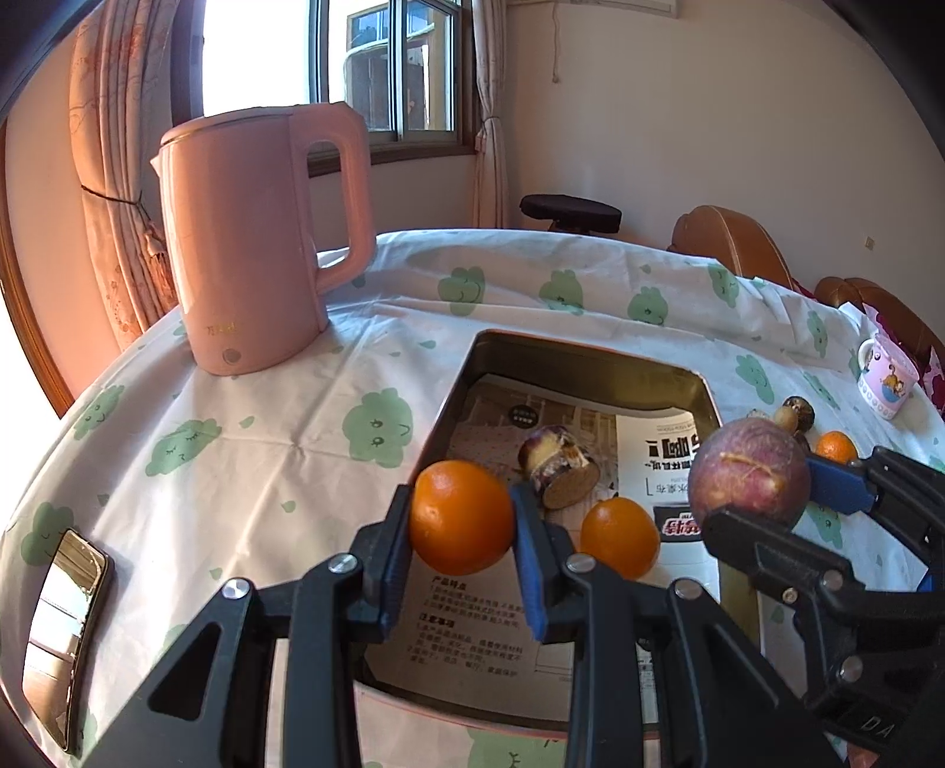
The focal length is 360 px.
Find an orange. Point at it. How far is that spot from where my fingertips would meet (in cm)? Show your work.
Where the fingertips would meet: pixel (461, 498), depth ~ 13.1 cm
Orange: pixel (460, 510), depth ~ 9.9 cm
Forward = object depth - fingertip depth = 9.9 - 13.1 = -3.2 cm
Right of the fingertips ~ 0.0 cm
Down from the fingertips ~ -0.5 cm
Straight-line distance = sqrt(forward**2 + right**2 + down**2) = sqrt((-3.2)**2 + 0.0**2 + (-0.5)**2) = 3.2 cm
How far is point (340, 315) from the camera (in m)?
0.33
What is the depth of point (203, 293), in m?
0.22
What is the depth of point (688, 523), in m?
0.16
